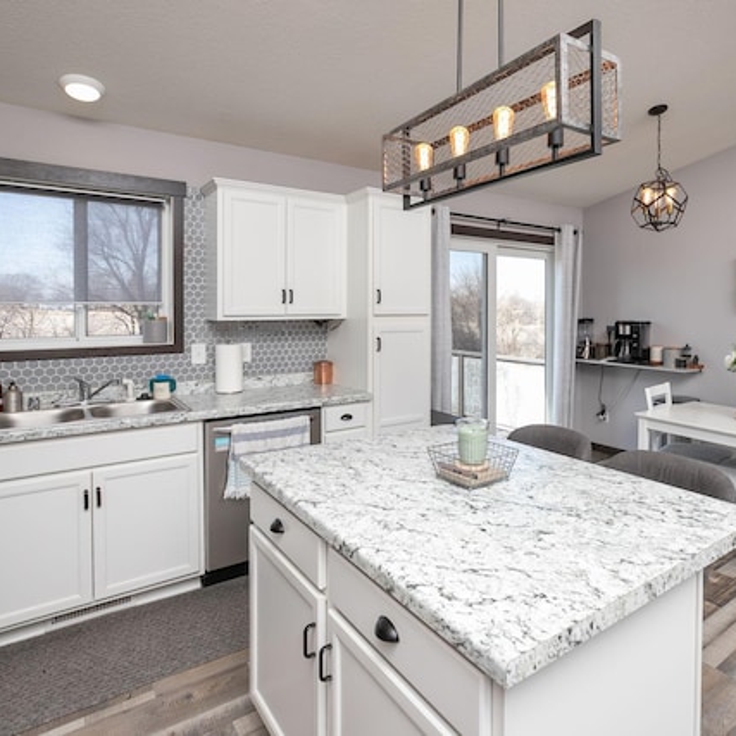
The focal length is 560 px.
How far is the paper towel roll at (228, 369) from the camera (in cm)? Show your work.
Opposite edges: (228, 343), (228, 394)
True size ≈ 29.7 cm
Size in the image = 394 - 343 = 51 px
Distance from the camera = focal length · true size / size in the image = 560 · 29.7 / 51 = 326.1 cm
